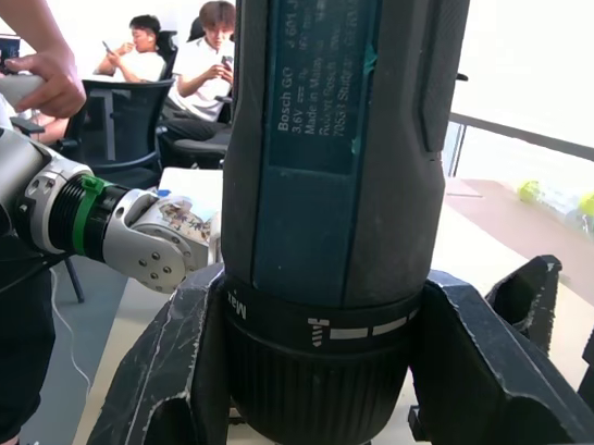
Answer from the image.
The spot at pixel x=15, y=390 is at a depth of 73.3 cm.
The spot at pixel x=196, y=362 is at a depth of 6.0 cm.
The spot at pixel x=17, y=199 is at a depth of 27.7 cm.
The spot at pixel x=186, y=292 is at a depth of 7.5 cm.
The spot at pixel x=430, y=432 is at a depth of 7.9 cm.
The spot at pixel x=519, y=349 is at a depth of 6.3 cm.
